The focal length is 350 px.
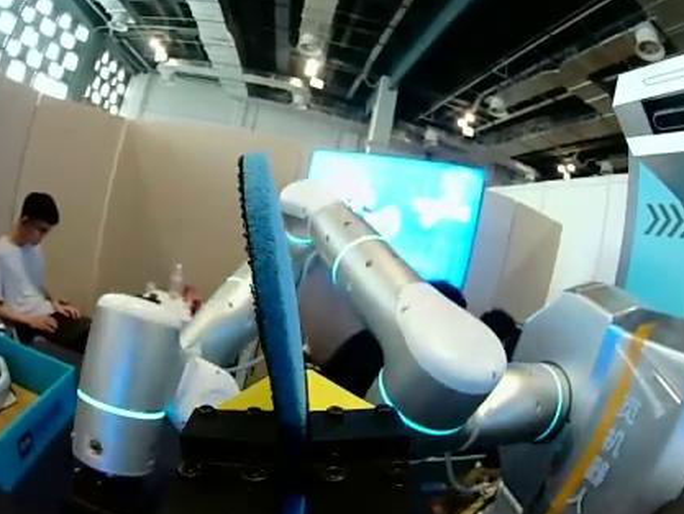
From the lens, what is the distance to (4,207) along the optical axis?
150.0 cm

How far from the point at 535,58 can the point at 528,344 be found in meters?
5.29

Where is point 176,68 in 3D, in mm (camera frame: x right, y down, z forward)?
(-3400, -3992, 5920)

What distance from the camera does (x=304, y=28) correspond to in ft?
14.22

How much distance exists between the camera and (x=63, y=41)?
3.50m

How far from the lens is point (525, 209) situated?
2403 millimetres

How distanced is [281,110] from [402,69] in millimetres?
3052

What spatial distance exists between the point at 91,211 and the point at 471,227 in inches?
103.72

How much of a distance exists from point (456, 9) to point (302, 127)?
450.2cm

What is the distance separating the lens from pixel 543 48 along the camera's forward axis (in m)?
3.67

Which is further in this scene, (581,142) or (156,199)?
(581,142)

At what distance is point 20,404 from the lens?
1.728 ft

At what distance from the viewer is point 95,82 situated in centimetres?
484.1

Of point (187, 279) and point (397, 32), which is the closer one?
point (187, 279)

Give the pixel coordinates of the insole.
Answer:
(276, 332)

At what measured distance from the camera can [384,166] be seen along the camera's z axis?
1829 millimetres

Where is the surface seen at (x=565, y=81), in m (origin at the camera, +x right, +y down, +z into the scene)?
(3.444, -2.505, 3.910)

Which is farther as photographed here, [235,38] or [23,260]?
[235,38]
